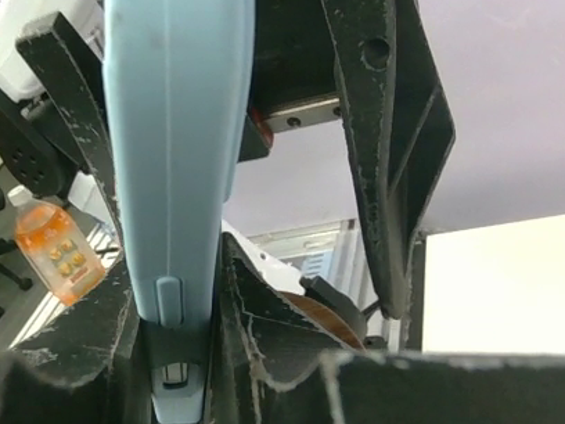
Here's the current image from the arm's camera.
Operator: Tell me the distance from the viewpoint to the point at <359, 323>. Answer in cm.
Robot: 50.4 cm
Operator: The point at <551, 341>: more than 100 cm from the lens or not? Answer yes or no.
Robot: no
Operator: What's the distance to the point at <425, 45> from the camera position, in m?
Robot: 0.200 m
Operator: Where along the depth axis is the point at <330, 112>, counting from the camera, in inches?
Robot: 9.7 in
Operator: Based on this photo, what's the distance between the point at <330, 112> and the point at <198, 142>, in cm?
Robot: 18.3 cm
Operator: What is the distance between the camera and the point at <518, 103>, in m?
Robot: 0.673 m
